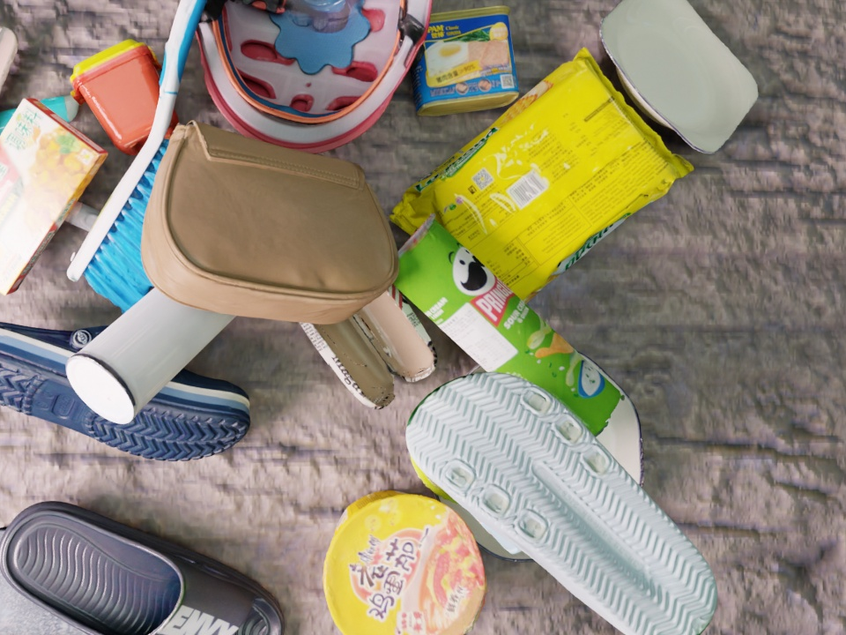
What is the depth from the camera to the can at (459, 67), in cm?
77.2
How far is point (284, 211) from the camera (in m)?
0.605
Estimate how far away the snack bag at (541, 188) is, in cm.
75.6
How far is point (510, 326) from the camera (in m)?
0.680
